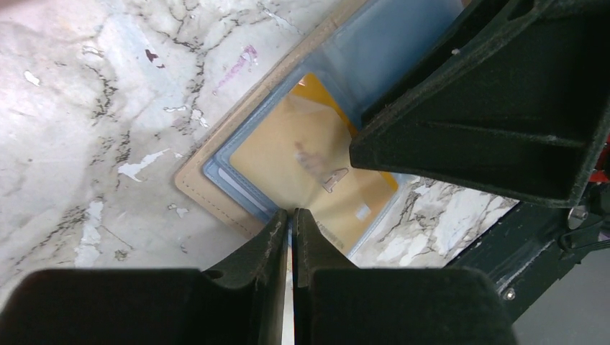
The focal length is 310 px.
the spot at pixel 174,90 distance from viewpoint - 0.13 m
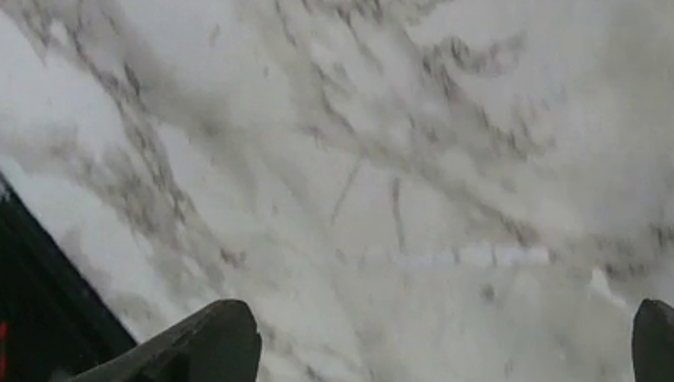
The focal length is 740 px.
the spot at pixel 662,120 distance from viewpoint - 0.19 m
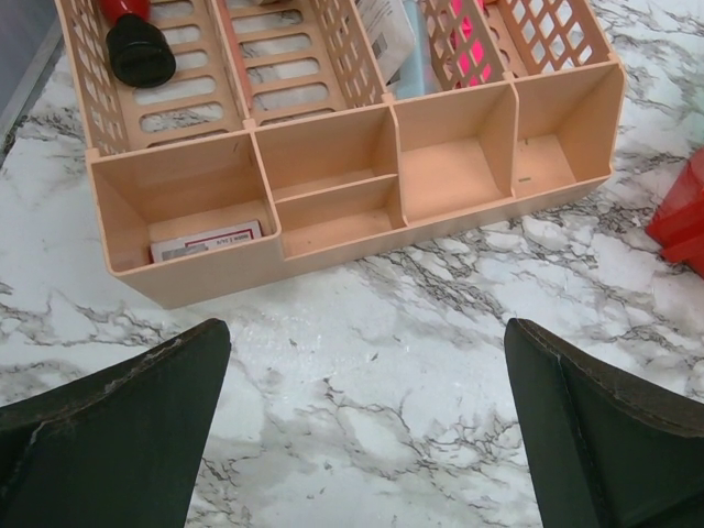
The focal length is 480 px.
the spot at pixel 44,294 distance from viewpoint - 0.32 m
